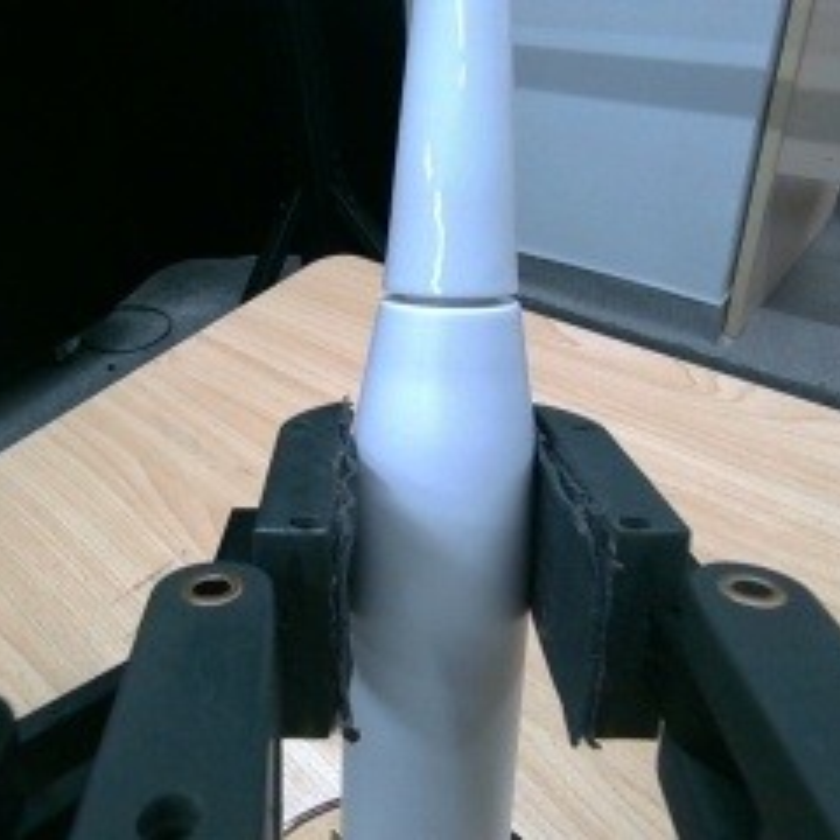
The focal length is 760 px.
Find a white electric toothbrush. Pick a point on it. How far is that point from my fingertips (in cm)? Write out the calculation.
Where the fingertips would meet: pixel (429, 463), depth ≈ 11.2 cm
White electric toothbrush: pixel (442, 509), depth ≈ 8.7 cm
Ahead = object depth - fingertip depth = 8.7 - 11.2 = -2.5 cm
Right of the fingertips ≈ -0.1 cm
Down from the fingertips ≈ 0.4 cm
Straight-line distance = √(ahead² + right² + down²) = √((-2.5)² + (-0.1)² + 0.4²) = 2.5 cm
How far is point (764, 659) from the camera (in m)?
0.059
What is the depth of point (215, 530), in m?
0.366
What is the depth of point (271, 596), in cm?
6.8
